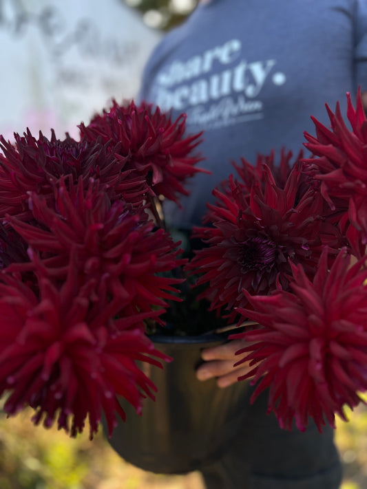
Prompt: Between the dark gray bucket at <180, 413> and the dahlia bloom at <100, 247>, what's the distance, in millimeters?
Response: 405

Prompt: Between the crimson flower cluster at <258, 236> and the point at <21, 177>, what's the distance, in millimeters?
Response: 284

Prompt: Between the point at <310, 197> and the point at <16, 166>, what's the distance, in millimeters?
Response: 339

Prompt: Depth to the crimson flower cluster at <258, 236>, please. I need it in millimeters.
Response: 659

